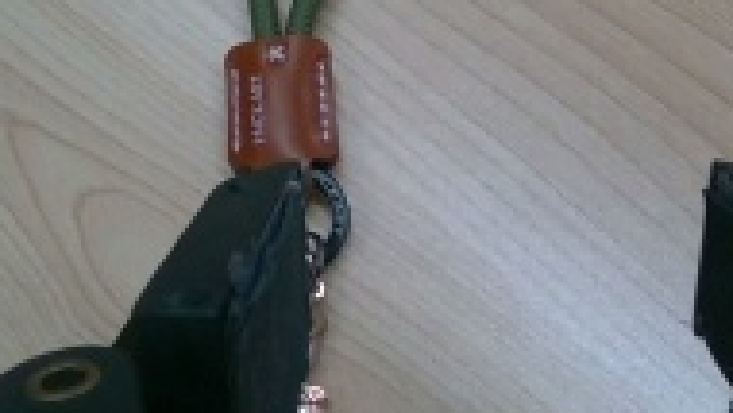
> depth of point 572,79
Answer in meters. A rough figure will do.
Maybe 0.21 meters.
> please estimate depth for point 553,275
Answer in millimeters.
I'd estimate 190 millimeters.
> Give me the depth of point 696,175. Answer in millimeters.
It's 195 millimeters away.
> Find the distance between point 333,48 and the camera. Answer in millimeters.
213 millimeters.
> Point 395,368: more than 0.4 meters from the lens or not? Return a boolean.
false
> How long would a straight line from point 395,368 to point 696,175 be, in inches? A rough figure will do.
Somewhere around 3 inches.
